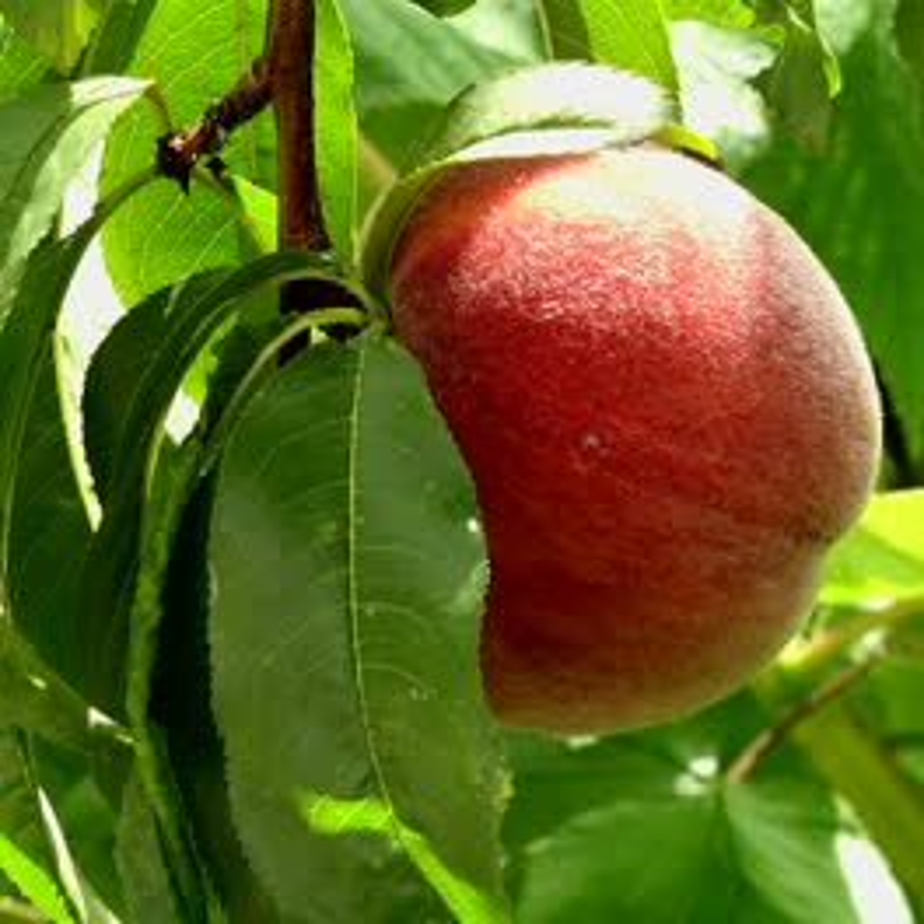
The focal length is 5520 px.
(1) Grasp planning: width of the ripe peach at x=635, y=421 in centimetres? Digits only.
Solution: 6.7
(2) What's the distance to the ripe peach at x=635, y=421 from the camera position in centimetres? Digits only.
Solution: 64.8
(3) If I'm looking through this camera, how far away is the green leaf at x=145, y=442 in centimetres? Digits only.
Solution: 65.5
